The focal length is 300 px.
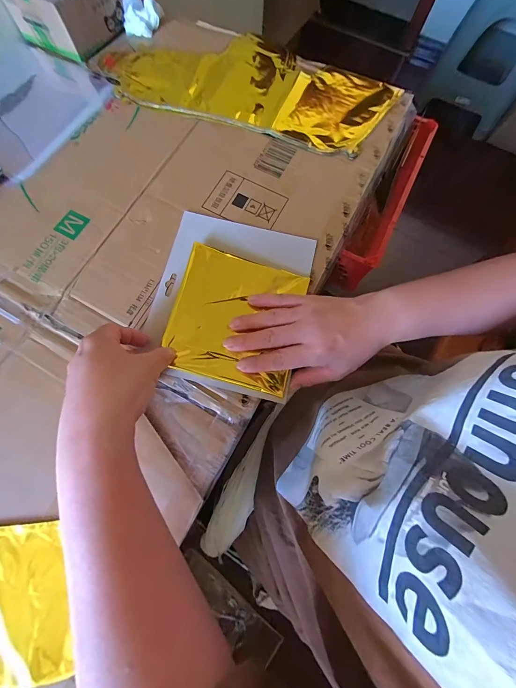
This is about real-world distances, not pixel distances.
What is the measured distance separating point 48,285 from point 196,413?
0.222 m

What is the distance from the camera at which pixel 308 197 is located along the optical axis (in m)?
0.368

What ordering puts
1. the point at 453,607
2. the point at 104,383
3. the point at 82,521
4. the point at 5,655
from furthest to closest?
the point at 5,655 → the point at 104,383 → the point at 82,521 → the point at 453,607

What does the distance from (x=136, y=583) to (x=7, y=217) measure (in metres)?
0.413

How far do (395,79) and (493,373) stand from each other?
230.6 centimetres

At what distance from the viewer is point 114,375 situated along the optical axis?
0.707 ft

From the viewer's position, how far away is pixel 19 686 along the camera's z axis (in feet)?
0.833

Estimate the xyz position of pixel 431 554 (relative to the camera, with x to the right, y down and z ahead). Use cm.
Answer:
(8.5, 10.2, 16.9)

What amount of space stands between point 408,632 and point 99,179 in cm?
48.3

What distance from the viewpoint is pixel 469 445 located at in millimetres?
205

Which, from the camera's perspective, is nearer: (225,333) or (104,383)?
(104,383)

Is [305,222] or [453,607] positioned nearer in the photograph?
[453,607]

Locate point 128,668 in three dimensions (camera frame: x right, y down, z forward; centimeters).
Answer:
(-6.4, 15.4, 16.0)

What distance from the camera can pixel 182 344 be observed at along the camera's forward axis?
31.0 centimetres

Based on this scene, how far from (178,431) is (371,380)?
313 millimetres

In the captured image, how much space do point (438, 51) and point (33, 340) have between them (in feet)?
7.687

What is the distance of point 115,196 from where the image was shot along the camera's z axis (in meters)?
0.346

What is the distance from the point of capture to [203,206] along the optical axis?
1.153ft

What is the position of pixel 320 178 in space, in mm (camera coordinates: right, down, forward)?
(80, -221, 377)

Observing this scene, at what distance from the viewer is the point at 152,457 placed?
29.3cm

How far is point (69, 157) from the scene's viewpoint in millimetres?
358

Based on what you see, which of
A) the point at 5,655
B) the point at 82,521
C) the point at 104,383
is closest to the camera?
the point at 82,521

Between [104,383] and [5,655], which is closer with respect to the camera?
[104,383]
